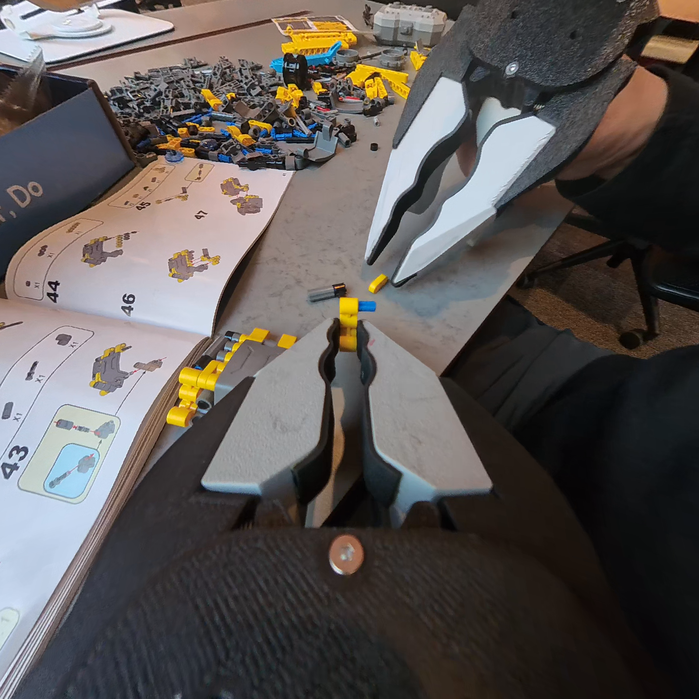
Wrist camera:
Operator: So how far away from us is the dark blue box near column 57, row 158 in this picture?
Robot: 19.7 centimeters.
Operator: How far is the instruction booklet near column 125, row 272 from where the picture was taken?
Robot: 17.3 centimeters.
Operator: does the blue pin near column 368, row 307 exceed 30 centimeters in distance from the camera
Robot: Nope.
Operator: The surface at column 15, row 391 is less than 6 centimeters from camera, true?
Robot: Nope.
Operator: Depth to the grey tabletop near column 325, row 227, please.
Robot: 22.4 centimeters.
